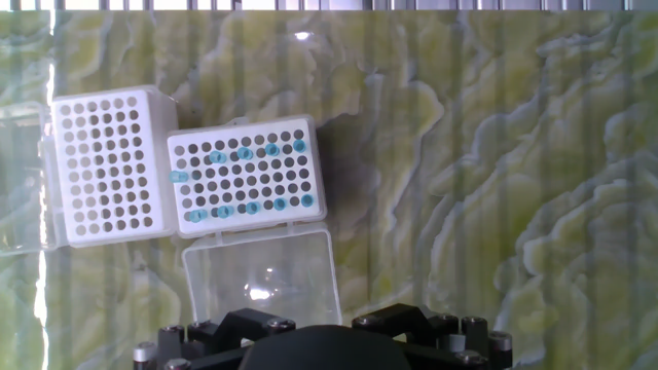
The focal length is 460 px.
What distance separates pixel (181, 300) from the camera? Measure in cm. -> Approximately 41.3 cm.
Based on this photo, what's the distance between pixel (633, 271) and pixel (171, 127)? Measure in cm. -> My estimate is 42.6 cm.
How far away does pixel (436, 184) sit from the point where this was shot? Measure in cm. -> 41.7 cm, roughly.
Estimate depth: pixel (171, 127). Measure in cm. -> Approximately 39.1 cm.
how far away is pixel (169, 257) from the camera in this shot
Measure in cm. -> 41.3 cm from the camera.
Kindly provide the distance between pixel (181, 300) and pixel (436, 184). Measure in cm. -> Roughly 25.0 cm.
